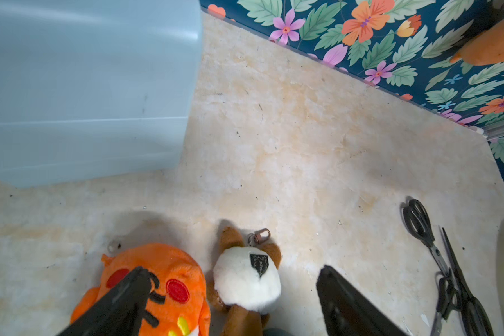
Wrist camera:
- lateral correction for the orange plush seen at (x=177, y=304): left
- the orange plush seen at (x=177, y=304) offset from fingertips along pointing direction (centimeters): 1.7
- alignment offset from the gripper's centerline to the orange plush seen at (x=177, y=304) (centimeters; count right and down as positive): -4.3, 5.4
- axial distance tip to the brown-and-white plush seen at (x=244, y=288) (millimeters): 44
